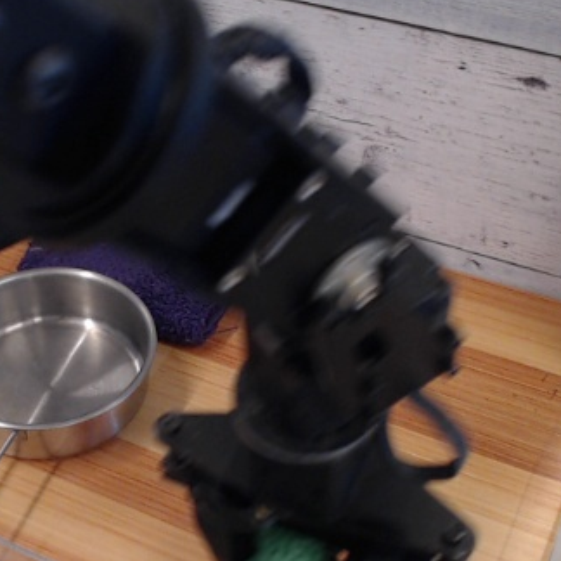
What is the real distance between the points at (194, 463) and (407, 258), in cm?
14.4
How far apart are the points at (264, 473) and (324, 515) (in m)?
0.022
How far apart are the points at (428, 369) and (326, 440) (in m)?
0.032
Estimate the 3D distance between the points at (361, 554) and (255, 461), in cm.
4.9
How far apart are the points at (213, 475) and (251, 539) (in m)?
0.046
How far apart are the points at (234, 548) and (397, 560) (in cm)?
6.0
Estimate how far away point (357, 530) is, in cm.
30.8
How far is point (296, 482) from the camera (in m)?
0.301
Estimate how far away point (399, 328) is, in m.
0.239
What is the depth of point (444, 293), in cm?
25.9
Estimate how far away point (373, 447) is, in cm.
32.2
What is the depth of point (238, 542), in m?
0.355
